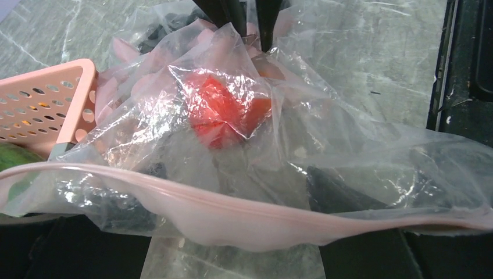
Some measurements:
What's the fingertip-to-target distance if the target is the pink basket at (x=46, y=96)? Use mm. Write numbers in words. one hundred seventy-five millimetres
